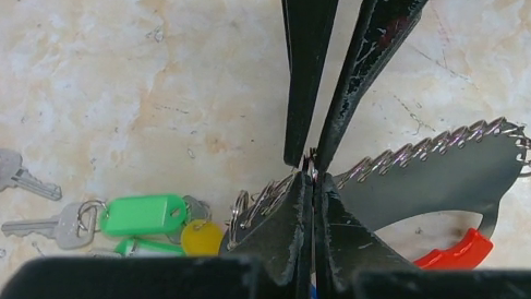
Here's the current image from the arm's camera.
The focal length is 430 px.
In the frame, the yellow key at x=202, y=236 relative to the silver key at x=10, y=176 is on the right.
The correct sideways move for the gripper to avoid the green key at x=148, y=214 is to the right.
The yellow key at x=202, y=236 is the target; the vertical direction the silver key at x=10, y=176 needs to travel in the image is down.
